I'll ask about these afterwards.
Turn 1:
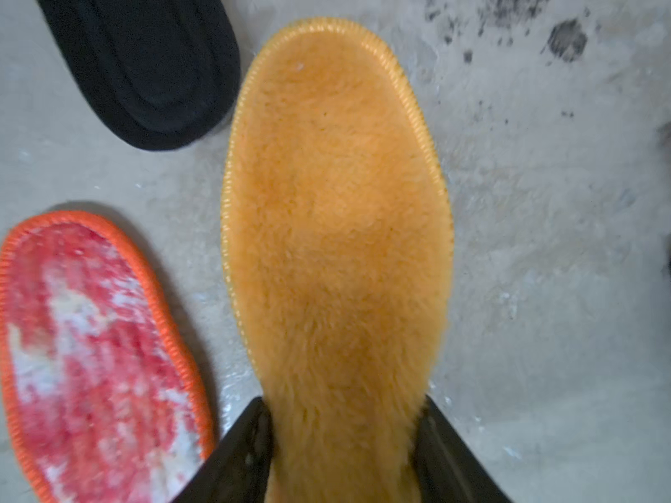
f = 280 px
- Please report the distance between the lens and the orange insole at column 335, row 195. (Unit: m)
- 0.095 meters
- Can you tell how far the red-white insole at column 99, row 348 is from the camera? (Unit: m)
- 0.114 meters
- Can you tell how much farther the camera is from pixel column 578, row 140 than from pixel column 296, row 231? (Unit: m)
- 0.030 meters
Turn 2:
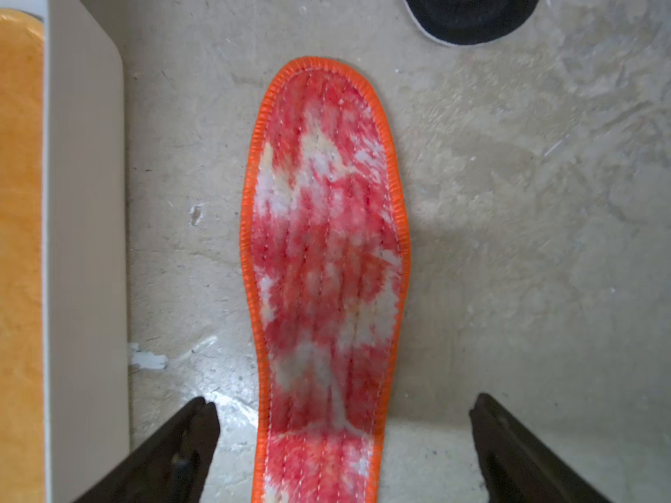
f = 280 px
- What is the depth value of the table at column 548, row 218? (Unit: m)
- 0.125 meters
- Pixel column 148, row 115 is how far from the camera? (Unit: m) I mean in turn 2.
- 0.136 meters
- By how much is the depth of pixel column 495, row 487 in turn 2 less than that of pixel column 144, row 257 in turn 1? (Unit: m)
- 0.039 meters
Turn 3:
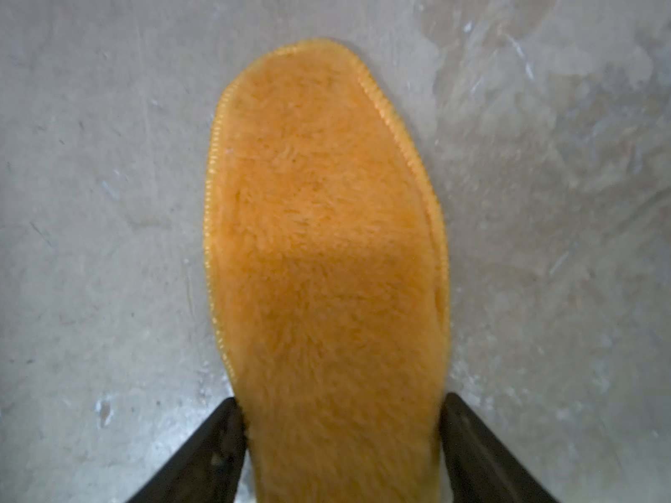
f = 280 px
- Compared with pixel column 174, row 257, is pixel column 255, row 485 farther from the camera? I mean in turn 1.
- No
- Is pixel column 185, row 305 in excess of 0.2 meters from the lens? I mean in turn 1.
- No
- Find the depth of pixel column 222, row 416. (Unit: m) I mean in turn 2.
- 0.133 meters
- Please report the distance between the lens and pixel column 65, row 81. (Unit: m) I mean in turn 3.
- 0.100 meters
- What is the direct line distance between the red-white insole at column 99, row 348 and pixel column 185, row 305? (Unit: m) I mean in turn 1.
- 0.035 meters
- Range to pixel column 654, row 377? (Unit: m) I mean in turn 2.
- 0.121 meters
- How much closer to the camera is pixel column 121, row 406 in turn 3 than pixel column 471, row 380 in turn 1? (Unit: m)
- 0.021 meters
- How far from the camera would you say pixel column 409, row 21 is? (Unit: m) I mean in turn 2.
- 0.130 meters
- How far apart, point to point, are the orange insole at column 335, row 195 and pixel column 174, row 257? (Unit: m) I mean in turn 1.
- 0.078 meters
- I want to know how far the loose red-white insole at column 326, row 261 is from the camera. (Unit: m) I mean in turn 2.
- 0.123 meters
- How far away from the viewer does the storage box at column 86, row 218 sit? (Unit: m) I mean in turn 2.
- 0.110 meters
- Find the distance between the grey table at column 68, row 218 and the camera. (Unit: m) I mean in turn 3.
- 0.100 meters
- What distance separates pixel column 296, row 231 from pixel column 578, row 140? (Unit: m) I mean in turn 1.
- 0.132 meters
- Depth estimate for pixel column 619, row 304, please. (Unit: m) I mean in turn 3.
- 0.096 meters
